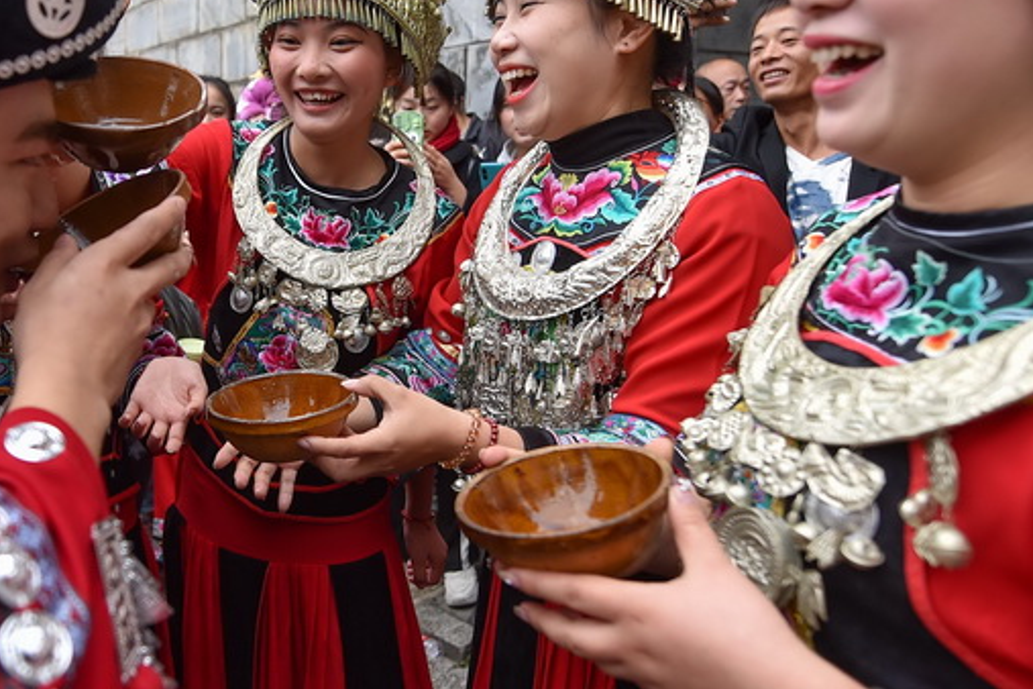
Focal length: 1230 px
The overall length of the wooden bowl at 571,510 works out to 138 millimeters.
